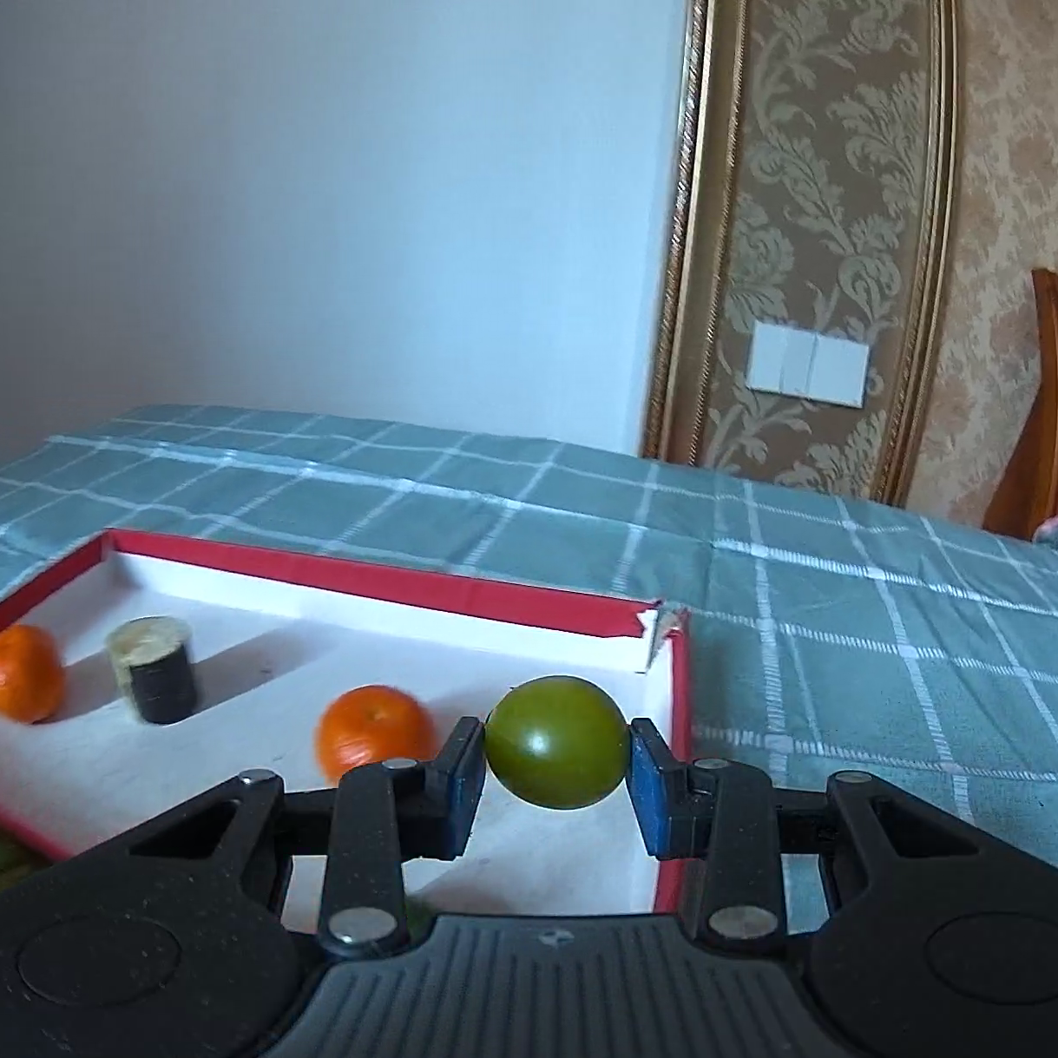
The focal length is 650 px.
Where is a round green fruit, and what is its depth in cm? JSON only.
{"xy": [558, 741], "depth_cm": 12.2}
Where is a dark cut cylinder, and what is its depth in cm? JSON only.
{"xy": [154, 668], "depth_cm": 21.6}
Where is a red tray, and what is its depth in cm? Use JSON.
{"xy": [384, 577], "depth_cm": 30.3}
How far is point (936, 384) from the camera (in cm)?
84.4
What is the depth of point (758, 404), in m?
0.803
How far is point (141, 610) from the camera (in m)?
0.298
